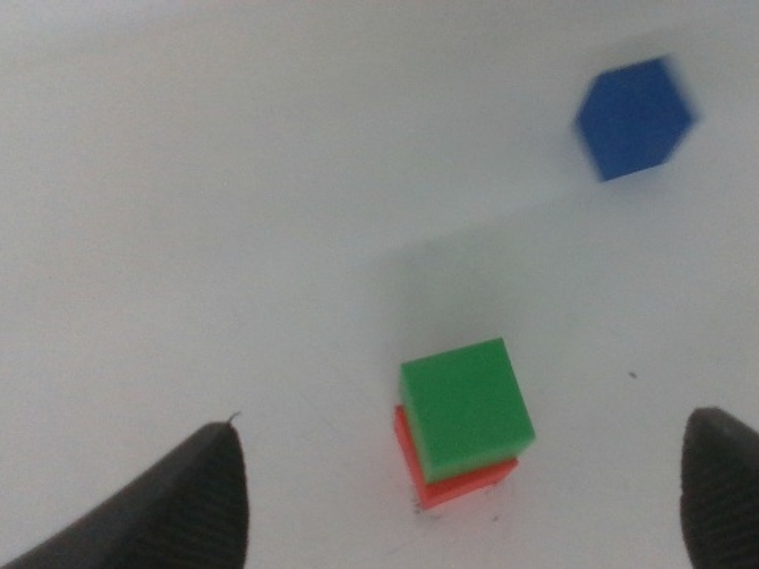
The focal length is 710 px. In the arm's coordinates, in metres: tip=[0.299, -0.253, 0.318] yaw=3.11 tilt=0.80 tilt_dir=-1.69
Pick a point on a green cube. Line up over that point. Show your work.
Green cube: at (467, 416)
Going straight down, the gripper lands at: (416, 559)
Offset right in the picture: about 0.020 m
Offset up in the picture: about 0.053 m
Picture right, in the arm's axes = (cos(yaw), sin(yaw)) = (cos(3.11), sin(3.11)) = (-1.000, 0.032)
Picture up, in the arm's axes = (-sin(yaw), cos(yaw)) = (-0.032, -1.000)
Move = offset right * picture right + offset up * picture up = 0.020 * (-1.000, 0.032) + 0.053 * (-0.032, -1.000) = (-0.022, -0.052) m
New position = tip + move = (0.299, -0.253) + (-0.022, -0.052) = (0.277, -0.305) m
Distance to move = sqrt((-0.022)^2 + (-0.052)^2) = 0.056 m
Lined up before the move (within 0.02 m)? 0.056 >= 0.02, so no
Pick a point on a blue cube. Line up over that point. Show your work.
Blue cube: at (636, 117)
Going straight down, the gripper lands at: (416, 559)
Offset right in the picture: about 0.141 m
Offset up in the picture: about 0.249 m
Picture right, in the arm's axes = (cos(yaw), sin(yaw)) = (cos(3.11), sin(3.11)) = (-1.000, 0.032)
Picture up, in the arm's axes = (-sin(yaw), cos(yaw)) = (-0.032, -1.000)
Move = offset right * picture right + offset up * picture up = 0.141 * (-1.000, 0.032) + 0.249 * (-0.032, -1.000) = (-0.149, -0.244) m
New position = tip + move = (0.299, -0.253) + (-0.149, -0.244) = (0.150, -0.497) m
Distance to move = sqrt((-0.149)^2 + (-0.244)^2) = 0.286 m
Lined up before the move (within 0.02 m)? 0.286 >= 0.02, so no
